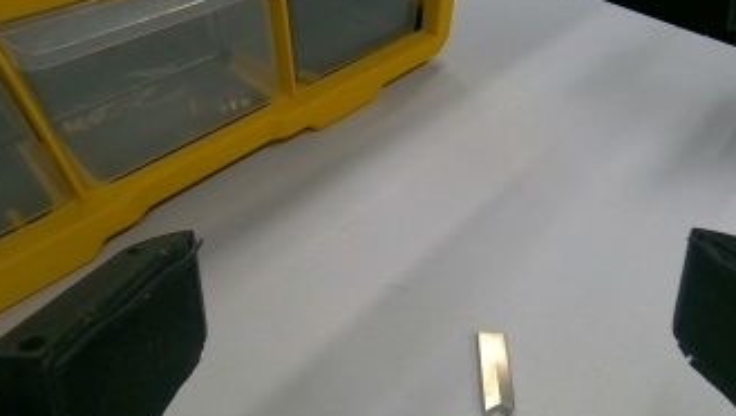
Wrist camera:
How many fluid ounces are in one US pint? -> There are 16 US fluid ounces in one US pint.
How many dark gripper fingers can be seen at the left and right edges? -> Two gripper fingers
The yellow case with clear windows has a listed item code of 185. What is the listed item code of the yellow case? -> The yellow case's listed item code is 185.
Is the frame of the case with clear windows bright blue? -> No, the frame of the case is yellow.
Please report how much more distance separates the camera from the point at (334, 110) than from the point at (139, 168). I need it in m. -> 0.06
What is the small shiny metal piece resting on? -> It is resting on a plain, light grey or white surface.
